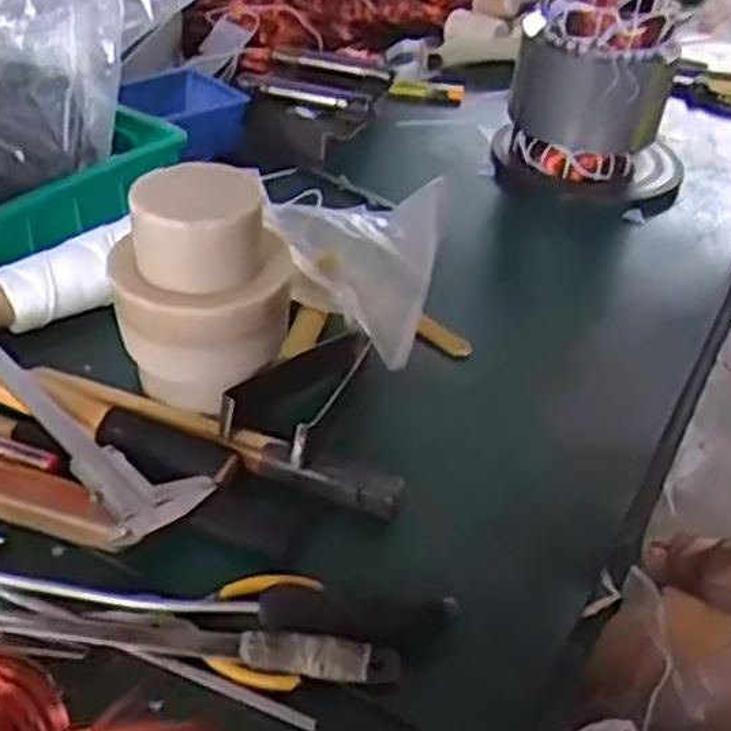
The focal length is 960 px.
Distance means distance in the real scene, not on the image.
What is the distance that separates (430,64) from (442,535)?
0.769 metres

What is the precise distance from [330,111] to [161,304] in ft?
1.650

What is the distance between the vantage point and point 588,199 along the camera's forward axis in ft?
3.296

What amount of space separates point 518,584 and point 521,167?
1.741 feet

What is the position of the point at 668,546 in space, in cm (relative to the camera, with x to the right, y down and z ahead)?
(52.5, 31.3, 164.3)

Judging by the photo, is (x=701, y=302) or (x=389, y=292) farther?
(x=701, y=302)

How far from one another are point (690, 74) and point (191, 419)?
2.984ft

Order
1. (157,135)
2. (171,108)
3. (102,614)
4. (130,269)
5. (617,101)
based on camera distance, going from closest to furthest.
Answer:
1. (102,614)
2. (130,269)
3. (157,135)
4. (617,101)
5. (171,108)

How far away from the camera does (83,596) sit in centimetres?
51.8

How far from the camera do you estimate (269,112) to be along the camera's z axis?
1.074 m

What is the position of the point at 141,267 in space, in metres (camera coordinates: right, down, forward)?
(-0.135, -0.059, 0.580)

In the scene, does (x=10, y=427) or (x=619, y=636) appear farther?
(x=619, y=636)

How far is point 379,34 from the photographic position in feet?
4.414

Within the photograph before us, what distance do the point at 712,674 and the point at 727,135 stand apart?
0.622m

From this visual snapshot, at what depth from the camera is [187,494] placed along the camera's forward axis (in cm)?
55.1

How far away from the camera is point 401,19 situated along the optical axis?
4.369ft

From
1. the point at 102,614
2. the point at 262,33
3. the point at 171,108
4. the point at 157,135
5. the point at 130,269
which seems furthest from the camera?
the point at 262,33

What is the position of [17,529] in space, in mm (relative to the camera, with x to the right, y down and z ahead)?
(-197, 93, 549)

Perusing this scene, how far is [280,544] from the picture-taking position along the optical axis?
0.534 m

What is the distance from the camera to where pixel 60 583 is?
52.4 centimetres

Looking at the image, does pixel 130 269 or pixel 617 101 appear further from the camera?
pixel 617 101

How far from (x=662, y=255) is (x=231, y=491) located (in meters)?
0.606

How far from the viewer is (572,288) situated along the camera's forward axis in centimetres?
97.2
